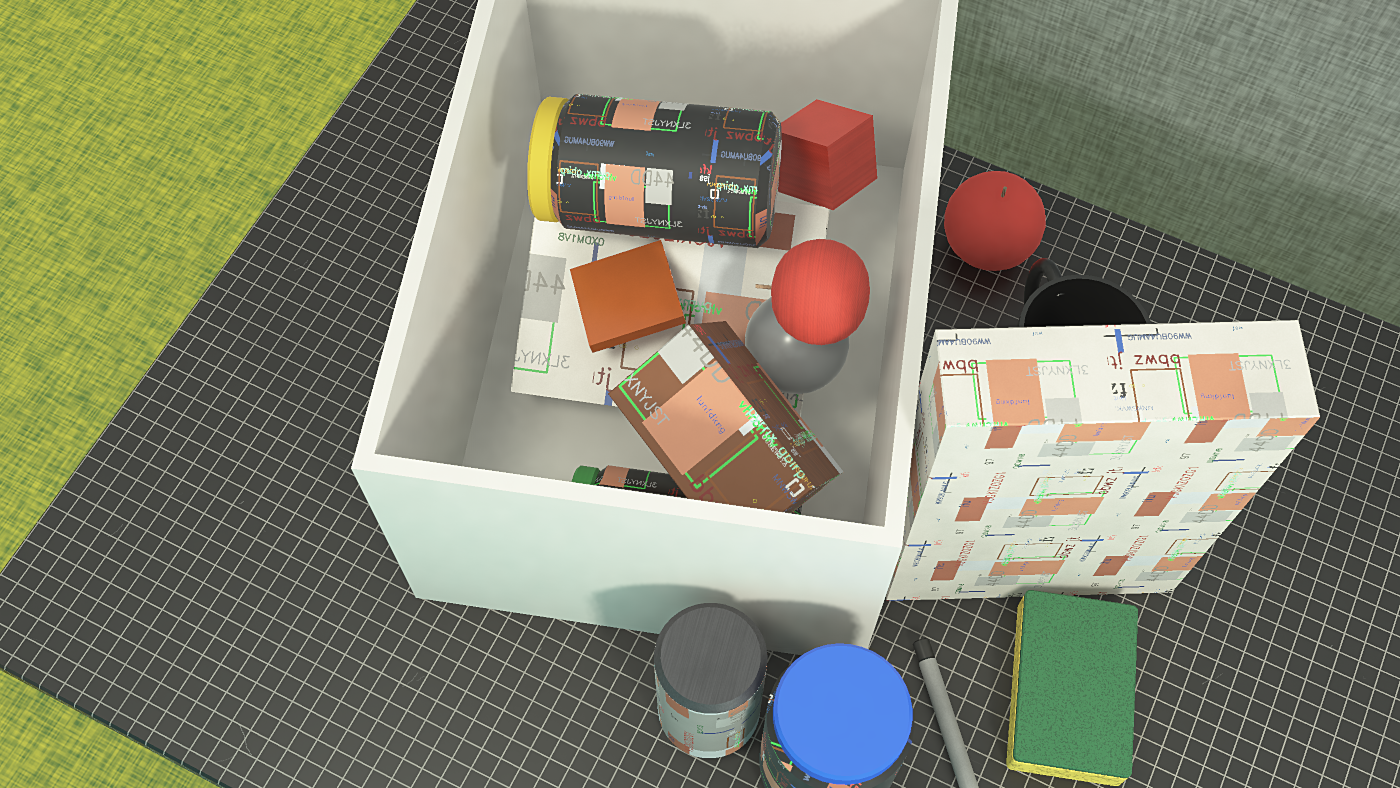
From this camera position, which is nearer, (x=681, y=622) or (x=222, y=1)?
(x=681, y=622)

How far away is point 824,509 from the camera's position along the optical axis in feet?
3.530

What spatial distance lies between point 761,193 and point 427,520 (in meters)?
0.279

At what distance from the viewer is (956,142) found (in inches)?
62.18

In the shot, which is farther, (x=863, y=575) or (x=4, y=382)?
(x=4, y=382)

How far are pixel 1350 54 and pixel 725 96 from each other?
1.677 feet

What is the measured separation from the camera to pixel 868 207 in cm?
118.2

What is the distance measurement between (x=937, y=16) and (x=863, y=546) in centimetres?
37.9

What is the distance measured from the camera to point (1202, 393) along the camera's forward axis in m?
0.808

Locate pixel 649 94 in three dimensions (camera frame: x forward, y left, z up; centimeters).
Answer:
(116.3, 3.7, 22.2)

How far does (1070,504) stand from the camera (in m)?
0.902

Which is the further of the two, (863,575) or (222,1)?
(222,1)

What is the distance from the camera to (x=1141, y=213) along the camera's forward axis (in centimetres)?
153.8

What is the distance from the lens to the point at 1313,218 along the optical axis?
1.430m

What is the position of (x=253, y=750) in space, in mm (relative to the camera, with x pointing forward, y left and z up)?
(1006, 286, -228)

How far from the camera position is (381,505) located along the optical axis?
0.899 meters

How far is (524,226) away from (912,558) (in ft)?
1.313
